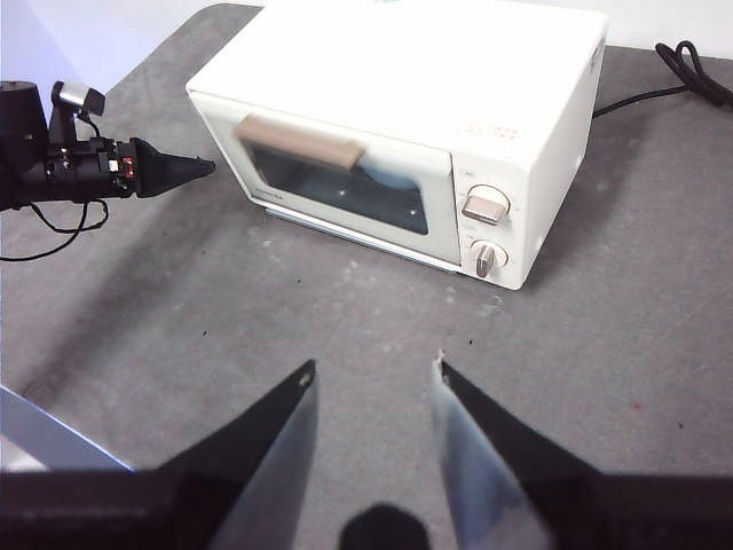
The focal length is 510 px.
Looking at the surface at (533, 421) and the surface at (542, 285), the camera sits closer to the surface at (533, 421).
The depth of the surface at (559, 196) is 53.5 centimetres.
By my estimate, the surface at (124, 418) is 54.9 centimetres from the camera.
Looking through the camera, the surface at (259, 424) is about 9.3 centimetres away.
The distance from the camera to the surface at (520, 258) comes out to 47.7 centimetres.
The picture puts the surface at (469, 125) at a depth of 41.1 centimetres.
